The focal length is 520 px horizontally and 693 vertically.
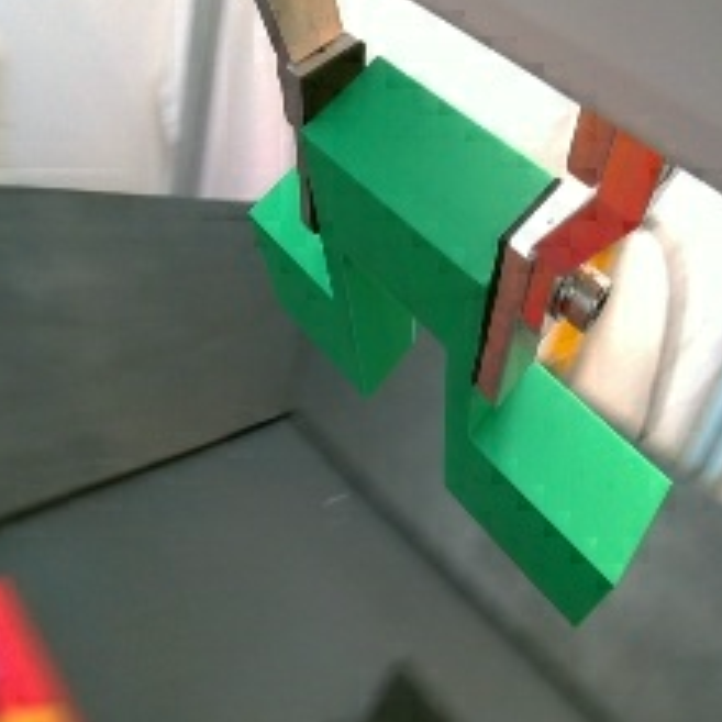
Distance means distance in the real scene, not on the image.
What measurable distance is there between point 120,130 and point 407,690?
89.5cm

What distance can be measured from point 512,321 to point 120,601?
36.2 centimetres

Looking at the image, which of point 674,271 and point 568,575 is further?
point 674,271

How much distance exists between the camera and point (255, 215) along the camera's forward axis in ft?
0.911

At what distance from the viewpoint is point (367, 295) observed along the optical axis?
0.239m

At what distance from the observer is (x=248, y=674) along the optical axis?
0.377 metres

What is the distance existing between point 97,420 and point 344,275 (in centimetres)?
33.9

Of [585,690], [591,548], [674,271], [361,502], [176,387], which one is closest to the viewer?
[591,548]

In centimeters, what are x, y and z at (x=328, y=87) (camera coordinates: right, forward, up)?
(-1.2, 18.9, 7.4)

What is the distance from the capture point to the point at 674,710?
1.419 ft

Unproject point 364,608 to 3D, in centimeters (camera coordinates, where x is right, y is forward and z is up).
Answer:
(0.3, 45.3, -16.5)

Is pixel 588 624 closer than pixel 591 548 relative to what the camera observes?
No

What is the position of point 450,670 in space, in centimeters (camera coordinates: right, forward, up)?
(7.6, 43.0, -19.8)

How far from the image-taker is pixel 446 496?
559 mm

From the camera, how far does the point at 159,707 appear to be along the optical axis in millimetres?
341

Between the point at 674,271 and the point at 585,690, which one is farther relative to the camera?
the point at 674,271

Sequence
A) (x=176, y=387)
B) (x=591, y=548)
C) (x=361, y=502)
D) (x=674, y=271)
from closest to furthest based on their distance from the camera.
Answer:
(x=591, y=548), (x=176, y=387), (x=361, y=502), (x=674, y=271)

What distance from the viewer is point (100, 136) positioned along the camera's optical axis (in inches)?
36.94

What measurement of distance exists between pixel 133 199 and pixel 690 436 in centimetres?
66.0

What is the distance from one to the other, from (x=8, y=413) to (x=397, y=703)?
13.79 inches

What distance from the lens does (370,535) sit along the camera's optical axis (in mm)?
525

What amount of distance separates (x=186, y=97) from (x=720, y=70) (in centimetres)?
104.2

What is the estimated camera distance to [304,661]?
0.399 meters
